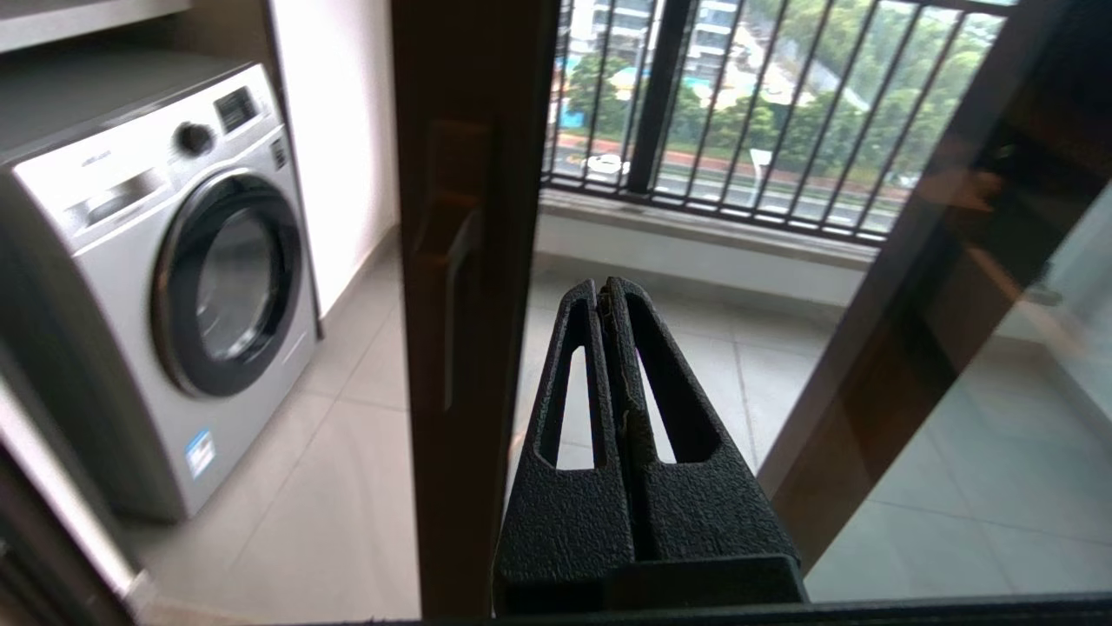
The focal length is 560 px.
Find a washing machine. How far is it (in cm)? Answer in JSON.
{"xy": [160, 318], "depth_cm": 96.8}
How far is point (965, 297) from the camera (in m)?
0.35
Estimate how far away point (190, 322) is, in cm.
103.6
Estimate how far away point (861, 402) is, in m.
0.42
